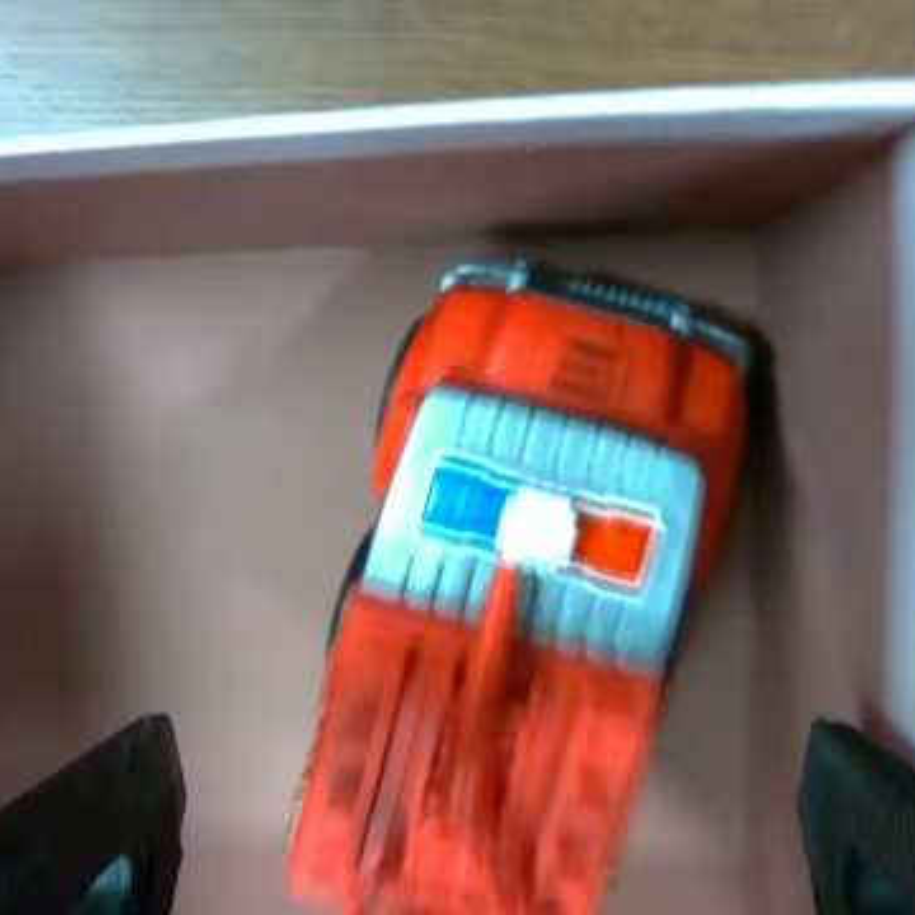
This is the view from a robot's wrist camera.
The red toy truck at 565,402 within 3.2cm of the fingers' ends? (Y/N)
N
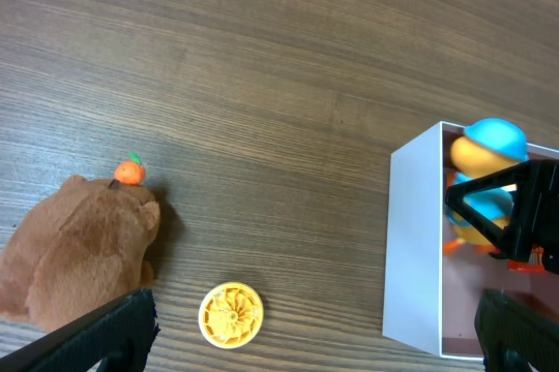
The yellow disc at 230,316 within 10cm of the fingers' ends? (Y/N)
N
